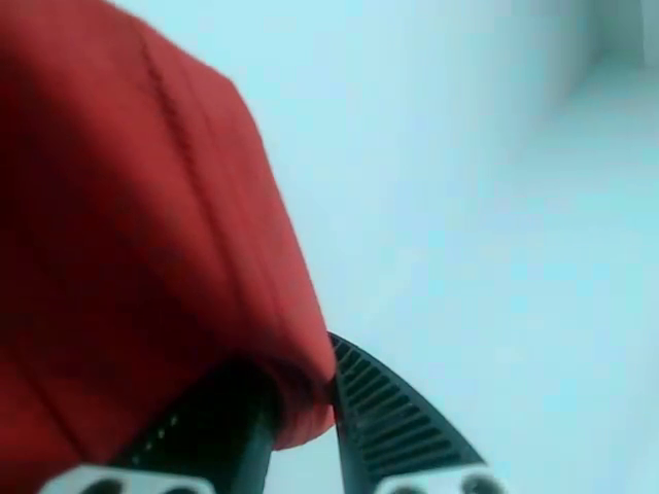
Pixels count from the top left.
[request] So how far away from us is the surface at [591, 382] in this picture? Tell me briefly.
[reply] The surface at [591, 382] sits about 53.7 centimetres away.
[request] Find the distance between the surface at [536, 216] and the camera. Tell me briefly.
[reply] Roughly 66.9 centimetres.
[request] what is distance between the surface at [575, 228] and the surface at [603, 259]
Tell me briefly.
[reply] I get 5.8 centimetres.
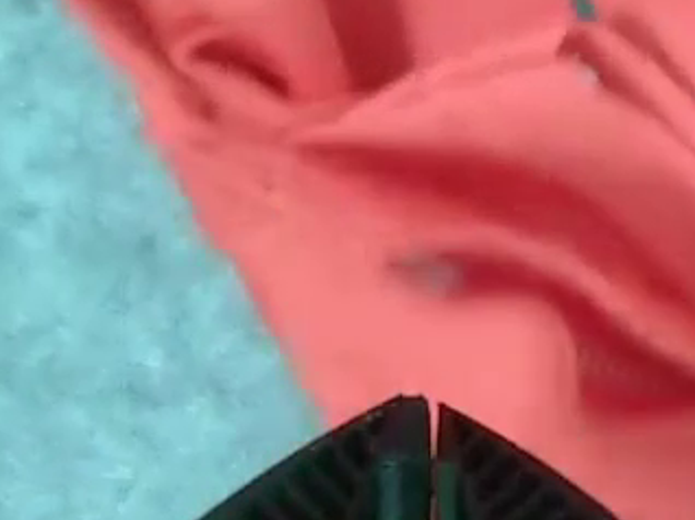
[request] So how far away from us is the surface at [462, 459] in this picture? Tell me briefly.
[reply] The surface at [462, 459] sits about 12.0 centimetres away.
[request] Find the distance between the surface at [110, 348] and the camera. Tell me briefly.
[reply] Roughly 18.2 centimetres.
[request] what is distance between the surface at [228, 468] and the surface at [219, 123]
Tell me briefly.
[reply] I get 7.5 centimetres.
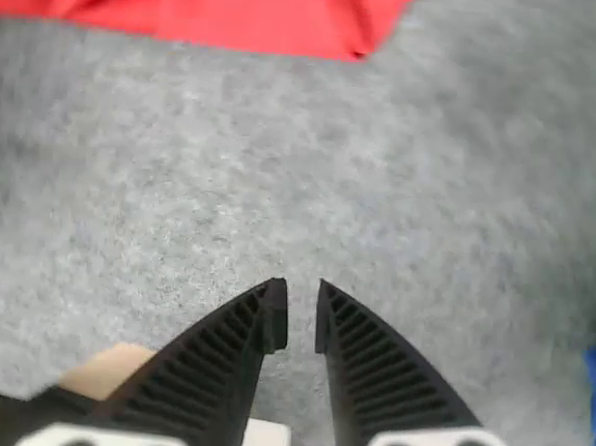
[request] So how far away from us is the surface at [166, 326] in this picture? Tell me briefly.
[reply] The surface at [166, 326] sits about 24.7 centimetres away.
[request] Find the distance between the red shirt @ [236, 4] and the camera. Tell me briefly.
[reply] Roughly 17.9 centimetres.
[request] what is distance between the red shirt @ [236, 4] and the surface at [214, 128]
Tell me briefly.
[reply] I get 5.0 centimetres.
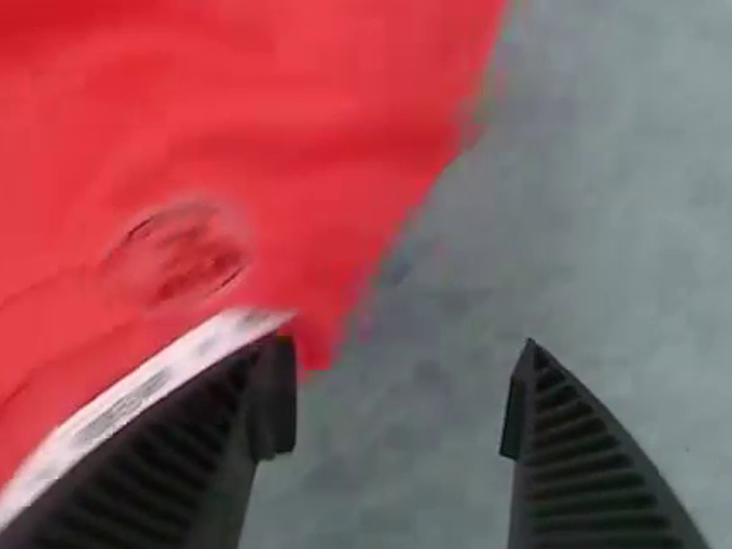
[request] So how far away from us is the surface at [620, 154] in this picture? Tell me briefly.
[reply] The surface at [620, 154] sits about 22.1 centimetres away.
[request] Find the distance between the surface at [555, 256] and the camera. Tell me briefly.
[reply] Roughly 21.5 centimetres.
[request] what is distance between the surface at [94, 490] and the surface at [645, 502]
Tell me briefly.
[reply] I get 6.5 centimetres.
